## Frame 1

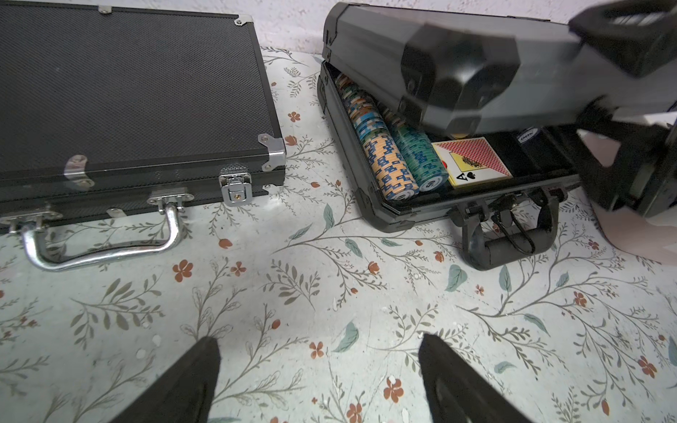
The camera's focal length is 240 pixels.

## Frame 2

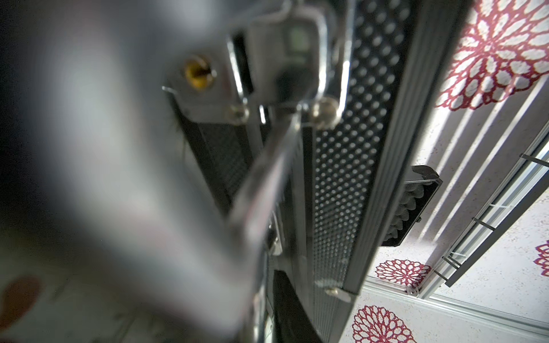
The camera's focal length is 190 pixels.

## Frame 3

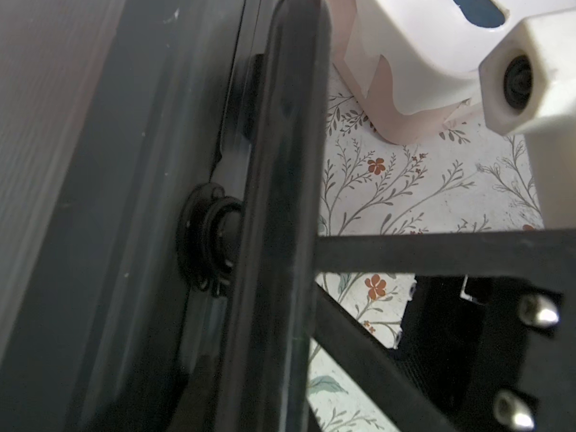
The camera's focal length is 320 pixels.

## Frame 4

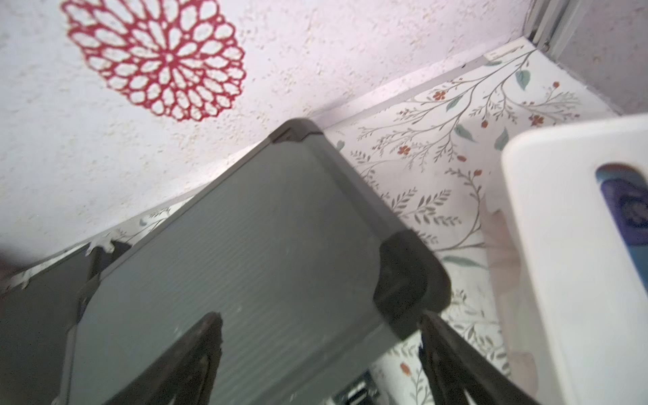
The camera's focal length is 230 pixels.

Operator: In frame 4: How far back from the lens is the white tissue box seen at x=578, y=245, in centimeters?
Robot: The white tissue box seen at x=578, y=245 lies at roughly 13.5 centimeters from the camera.
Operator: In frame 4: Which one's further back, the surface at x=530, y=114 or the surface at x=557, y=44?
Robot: Of the surface at x=530, y=114 and the surface at x=557, y=44, the more remote from the camera is the surface at x=557, y=44.
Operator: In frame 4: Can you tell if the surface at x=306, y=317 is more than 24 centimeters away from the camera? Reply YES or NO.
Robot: NO
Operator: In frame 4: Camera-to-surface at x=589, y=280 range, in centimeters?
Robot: From where the picture was taken, the surface at x=589, y=280 is about 12.8 centimeters away.
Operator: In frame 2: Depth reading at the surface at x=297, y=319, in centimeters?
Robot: The distance from the camera to the surface at x=297, y=319 comes out to 6.2 centimeters.
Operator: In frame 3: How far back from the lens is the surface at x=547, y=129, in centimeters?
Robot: Measured from the camera, the surface at x=547, y=129 is 10.2 centimeters away.
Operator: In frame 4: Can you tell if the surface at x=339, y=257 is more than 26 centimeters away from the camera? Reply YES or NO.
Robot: NO
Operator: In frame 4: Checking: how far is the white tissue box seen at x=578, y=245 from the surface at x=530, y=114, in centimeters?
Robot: Measured point to point, the white tissue box seen at x=578, y=245 and the surface at x=530, y=114 are 19.2 centimeters apart.
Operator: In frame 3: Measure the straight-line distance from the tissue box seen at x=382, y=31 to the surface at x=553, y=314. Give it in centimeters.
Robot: The Euclidean distance from the tissue box seen at x=382, y=31 to the surface at x=553, y=314 measures 19.0 centimeters.
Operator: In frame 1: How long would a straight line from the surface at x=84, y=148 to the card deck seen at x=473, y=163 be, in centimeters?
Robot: The estimated distance from the card deck seen at x=473, y=163 to the surface at x=84, y=148 is 36.3 centimeters.
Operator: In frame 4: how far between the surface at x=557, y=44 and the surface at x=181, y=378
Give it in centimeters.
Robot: The straight-line distance between the surface at x=557, y=44 and the surface at x=181, y=378 is 50.4 centimeters.
